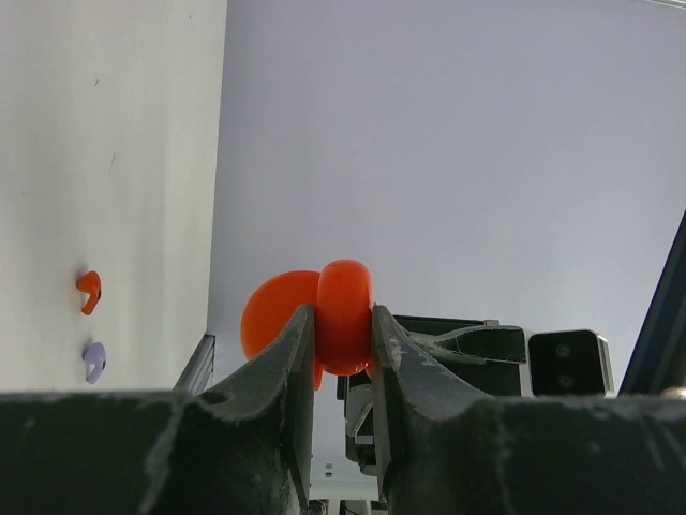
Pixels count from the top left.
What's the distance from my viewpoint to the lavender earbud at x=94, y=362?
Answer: The lavender earbud at x=94, y=362 sits 0.303m from the camera.
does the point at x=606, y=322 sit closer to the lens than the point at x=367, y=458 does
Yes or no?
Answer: no
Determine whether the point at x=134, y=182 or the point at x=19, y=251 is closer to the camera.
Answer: Of the two, the point at x=134, y=182 and the point at x=19, y=251, the one nearest the camera is the point at x=19, y=251.
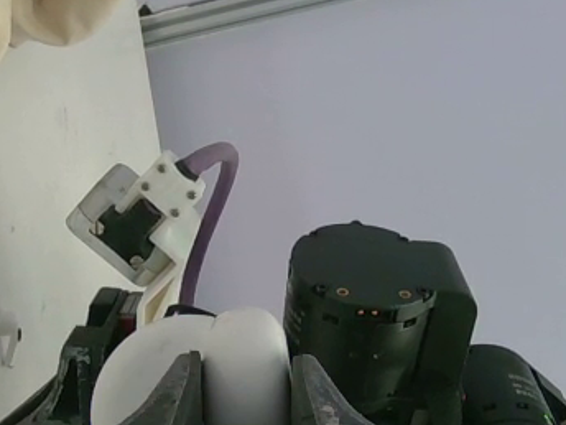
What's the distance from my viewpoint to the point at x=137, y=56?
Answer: The point at x=137, y=56 sits 0.789m from the camera.
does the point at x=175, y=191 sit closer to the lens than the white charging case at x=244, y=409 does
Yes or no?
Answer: no
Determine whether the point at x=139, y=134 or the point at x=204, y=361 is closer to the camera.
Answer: Of the two, the point at x=139, y=134 and the point at x=204, y=361, the one nearest the camera is the point at x=204, y=361.
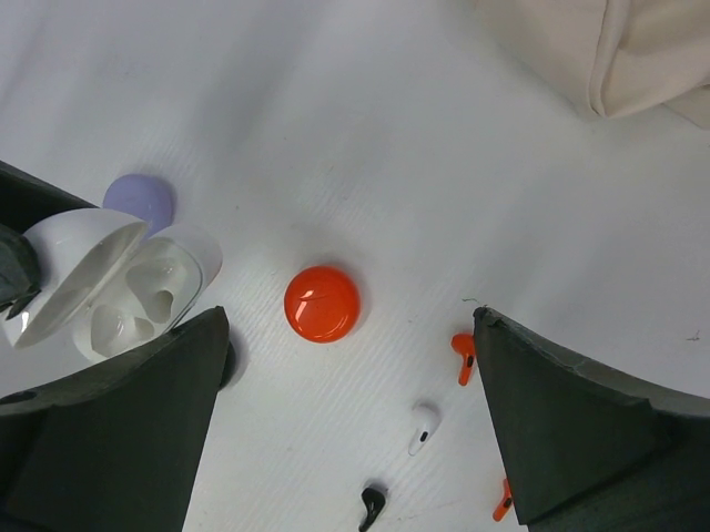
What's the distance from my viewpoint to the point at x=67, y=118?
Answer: The point at x=67, y=118 sits 0.324m from the camera.
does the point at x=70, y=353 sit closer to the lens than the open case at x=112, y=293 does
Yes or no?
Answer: no
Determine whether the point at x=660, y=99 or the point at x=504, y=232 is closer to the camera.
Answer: Of the two, the point at x=660, y=99 and the point at x=504, y=232, the one nearest the camera is the point at x=660, y=99.
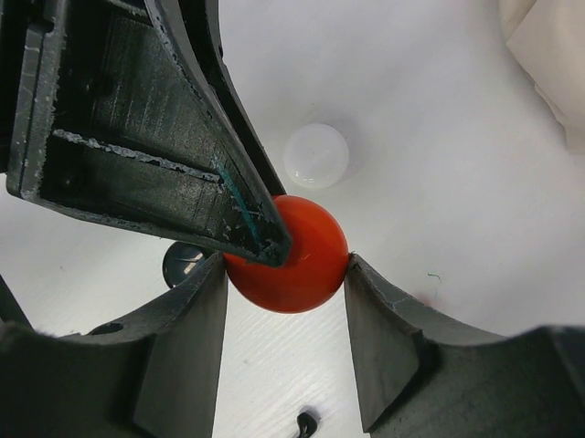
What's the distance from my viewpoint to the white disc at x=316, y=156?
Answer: The white disc at x=316, y=156 sits 0.262m from the camera.
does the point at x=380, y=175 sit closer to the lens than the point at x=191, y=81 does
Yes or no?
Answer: no
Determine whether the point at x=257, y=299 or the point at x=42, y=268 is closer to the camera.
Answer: Of the two, the point at x=257, y=299 and the point at x=42, y=268, the one nearest the camera is the point at x=257, y=299.
